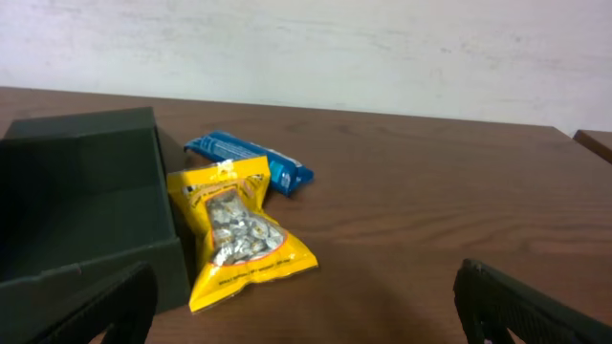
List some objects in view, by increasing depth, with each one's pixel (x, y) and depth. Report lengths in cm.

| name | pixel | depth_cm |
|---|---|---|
| yellow snack bag | [238, 245] | 27.1 |
| dark green box | [83, 198] | 34.9 |
| blue snack packet | [287, 174] | 35.9 |

